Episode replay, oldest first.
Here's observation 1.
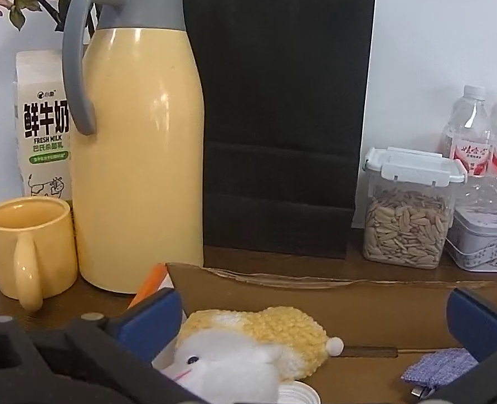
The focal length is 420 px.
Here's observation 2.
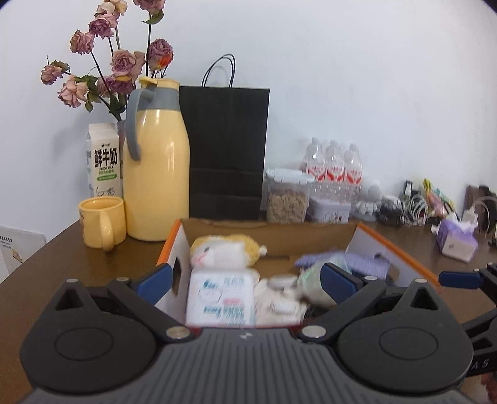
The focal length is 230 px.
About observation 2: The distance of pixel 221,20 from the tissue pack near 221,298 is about seventy-one centimetres.
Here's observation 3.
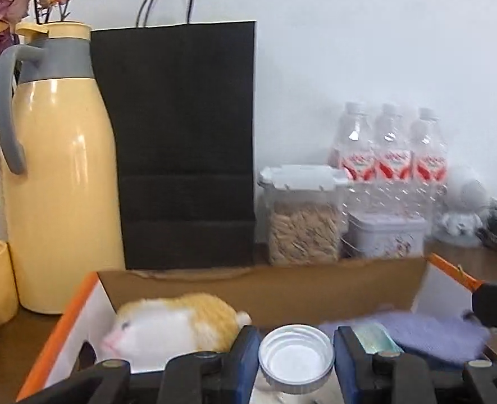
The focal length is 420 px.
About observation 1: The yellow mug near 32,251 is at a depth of thirty-three centimetres.
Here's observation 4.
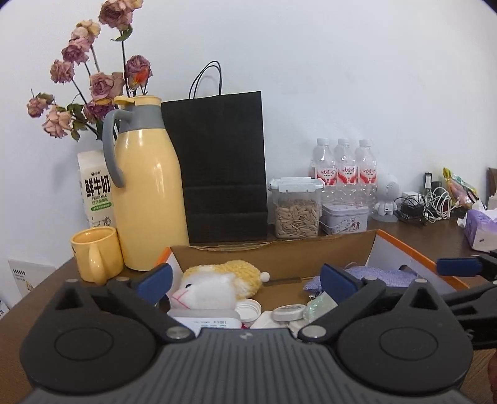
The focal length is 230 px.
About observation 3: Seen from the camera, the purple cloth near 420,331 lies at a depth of twenty-eight centimetres.
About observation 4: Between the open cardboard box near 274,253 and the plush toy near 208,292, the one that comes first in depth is the plush toy.
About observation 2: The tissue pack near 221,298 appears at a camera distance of twenty centimetres.
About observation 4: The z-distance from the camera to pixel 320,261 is thirty-four centimetres.
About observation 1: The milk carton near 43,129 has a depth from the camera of forty-five centimetres.
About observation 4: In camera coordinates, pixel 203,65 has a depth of fifty-three centimetres.
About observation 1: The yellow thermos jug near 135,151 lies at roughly thirty-five centimetres from the camera.
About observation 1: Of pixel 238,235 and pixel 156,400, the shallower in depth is pixel 156,400.
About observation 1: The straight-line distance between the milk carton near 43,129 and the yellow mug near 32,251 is nineteen centimetres.
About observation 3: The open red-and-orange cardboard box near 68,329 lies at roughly twenty-six centimetres from the camera.
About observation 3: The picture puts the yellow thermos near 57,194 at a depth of forty centimetres.
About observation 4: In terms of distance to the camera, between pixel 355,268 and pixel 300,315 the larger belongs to pixel 355,268.
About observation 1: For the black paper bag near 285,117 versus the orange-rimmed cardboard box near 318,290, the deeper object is the black paper bag.
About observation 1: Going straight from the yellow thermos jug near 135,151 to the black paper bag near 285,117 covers nineteen centimetres.
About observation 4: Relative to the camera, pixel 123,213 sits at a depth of thirty-six centimetres.
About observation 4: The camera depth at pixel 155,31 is fifty centimetres.
